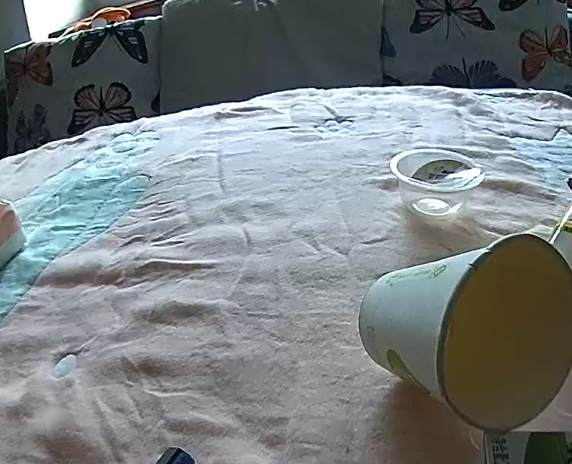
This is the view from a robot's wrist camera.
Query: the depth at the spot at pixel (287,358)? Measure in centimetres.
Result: 24.4 cm, roughly.
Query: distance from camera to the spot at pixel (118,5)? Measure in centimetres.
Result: Its depth is about 181.4 cm.
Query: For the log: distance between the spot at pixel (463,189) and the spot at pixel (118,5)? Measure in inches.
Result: Roughly 79.3 in.
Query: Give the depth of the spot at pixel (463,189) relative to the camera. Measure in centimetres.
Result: Close to 30.4 cm.
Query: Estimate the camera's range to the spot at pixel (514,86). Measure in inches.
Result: Somewhere near 43.6 in.
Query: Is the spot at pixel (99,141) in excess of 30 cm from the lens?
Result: Yep.
